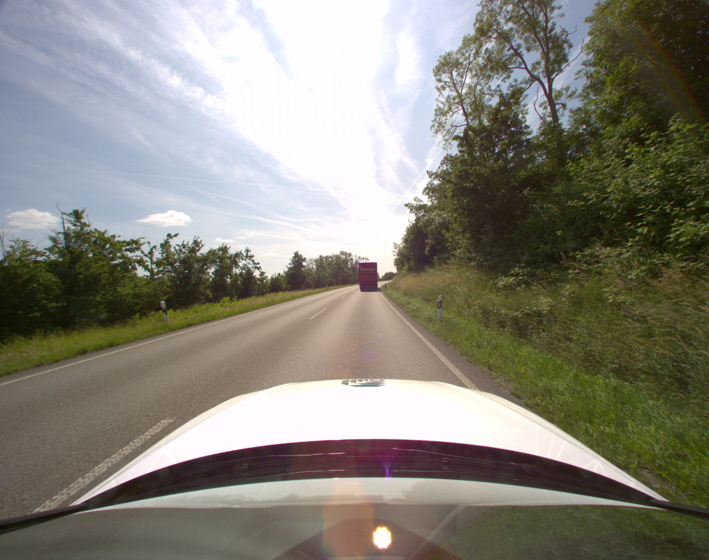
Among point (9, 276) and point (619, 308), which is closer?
point (619, 308)

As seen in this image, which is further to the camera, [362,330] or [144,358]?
[362,330]

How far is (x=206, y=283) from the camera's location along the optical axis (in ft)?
110

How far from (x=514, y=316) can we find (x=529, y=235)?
579cm

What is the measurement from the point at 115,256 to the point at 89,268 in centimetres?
290

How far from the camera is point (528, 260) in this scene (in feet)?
33.3

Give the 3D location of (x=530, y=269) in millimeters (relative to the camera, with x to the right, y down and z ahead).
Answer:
(6266, -322, 9733)

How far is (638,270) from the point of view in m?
5.71

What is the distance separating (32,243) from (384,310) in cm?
2154

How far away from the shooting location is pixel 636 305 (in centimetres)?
481

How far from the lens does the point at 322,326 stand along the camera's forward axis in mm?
8825

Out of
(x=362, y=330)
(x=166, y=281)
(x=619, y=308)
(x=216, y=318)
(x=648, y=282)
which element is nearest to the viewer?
(x=648, y=282)

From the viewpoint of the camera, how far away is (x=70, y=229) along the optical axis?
20527 millimetres

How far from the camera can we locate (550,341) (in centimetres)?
599

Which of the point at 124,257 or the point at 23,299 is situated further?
the point at 124,257

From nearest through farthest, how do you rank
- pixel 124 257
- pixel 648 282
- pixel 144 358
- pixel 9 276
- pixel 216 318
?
pixel 648 282
pixel 144 358
pixel 216 318
pixel 9 276
pixel 124 257

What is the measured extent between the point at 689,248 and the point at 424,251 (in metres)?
25.5

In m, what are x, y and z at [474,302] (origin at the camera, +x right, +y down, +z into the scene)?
(4.42, 0.93, 10.20)

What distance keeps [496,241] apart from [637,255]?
7.20m

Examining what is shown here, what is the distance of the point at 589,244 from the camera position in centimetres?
804

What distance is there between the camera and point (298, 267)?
76.0 metres

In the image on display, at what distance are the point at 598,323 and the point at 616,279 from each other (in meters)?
1.39

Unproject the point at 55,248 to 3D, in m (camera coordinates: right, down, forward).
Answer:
(-22.91, -2.24, 19.97)
